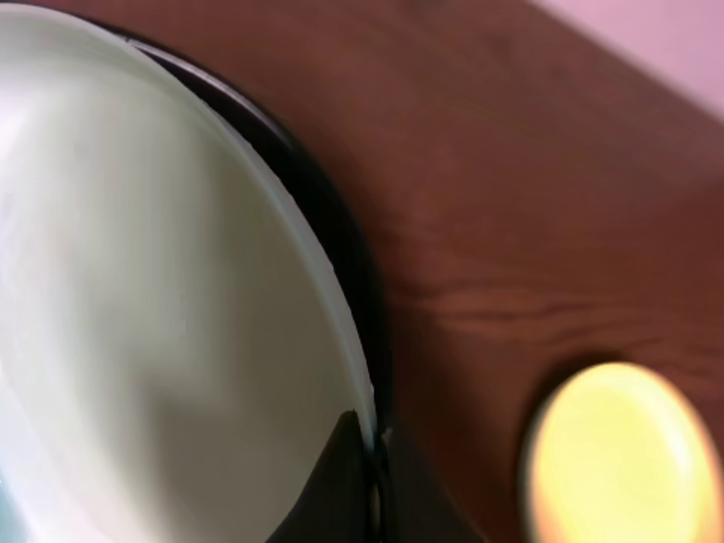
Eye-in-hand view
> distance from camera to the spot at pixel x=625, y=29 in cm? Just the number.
50.0
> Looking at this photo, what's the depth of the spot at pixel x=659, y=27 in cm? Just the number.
49.2
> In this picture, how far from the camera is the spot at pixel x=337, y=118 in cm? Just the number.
34.4
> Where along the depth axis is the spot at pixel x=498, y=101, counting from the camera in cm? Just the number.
42.3
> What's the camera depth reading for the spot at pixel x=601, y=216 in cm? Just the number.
44.5
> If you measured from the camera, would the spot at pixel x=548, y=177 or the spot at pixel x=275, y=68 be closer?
spot at pixel x=275, y=68
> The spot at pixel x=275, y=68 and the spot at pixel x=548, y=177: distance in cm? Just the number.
24.8
